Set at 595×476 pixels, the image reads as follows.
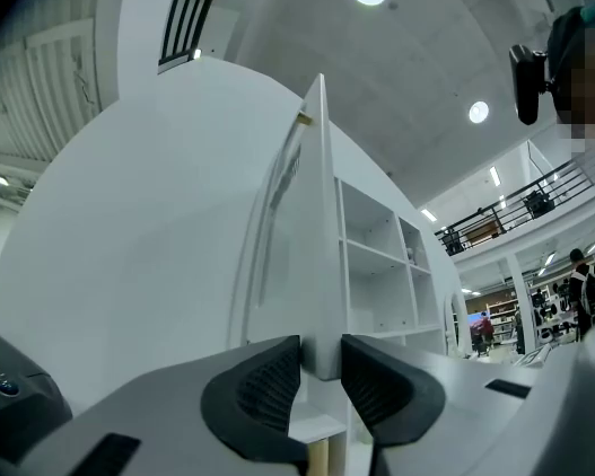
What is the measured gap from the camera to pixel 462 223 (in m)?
3.54

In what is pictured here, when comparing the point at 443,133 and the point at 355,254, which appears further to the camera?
the point at 443,133

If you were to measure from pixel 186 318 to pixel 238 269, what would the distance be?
10.01 inches

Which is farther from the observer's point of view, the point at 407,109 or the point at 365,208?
the point at 407,109

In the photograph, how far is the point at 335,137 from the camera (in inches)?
62.50

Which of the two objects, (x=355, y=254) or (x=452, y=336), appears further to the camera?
(x=452, y=336)

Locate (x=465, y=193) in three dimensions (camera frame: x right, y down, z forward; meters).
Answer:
(5.580, -1.677, 4.119)

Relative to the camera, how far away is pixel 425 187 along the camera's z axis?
461.1cm

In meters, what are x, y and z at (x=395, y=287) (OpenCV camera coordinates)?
(0.485, 0.240, 0.736)

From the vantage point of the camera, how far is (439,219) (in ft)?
16.36

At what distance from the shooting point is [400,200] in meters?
1.70

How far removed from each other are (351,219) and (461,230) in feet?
15.88

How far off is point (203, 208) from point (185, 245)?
178 millimetres

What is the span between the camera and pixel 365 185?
1.41 meters

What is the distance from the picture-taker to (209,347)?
470 millimetres

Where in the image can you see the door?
[313,216]

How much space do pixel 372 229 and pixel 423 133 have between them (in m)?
5.07

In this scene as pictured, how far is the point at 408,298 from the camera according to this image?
2.163 feet
